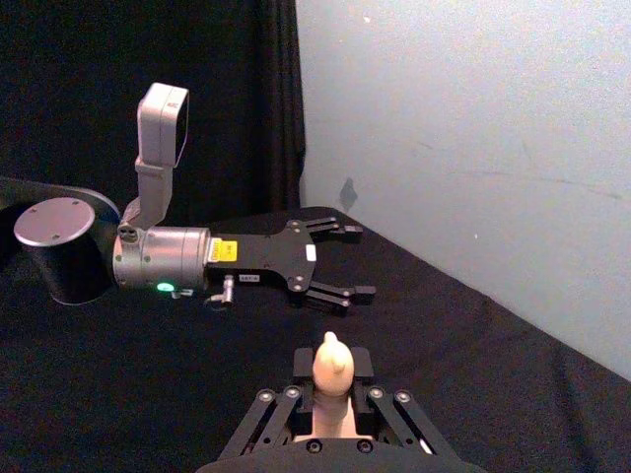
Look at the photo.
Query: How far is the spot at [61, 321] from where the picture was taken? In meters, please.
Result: Maybe 0.477 meters.
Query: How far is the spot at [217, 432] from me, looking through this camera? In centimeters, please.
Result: That's 33.5 centimeters.
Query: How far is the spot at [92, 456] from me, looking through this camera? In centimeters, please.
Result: Depth: 31.2 centimeters.
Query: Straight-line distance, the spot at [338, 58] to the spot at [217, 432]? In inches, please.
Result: I'd say 26.8 inches.
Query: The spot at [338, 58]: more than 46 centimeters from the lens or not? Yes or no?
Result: yes
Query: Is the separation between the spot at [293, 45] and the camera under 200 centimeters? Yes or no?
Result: yes
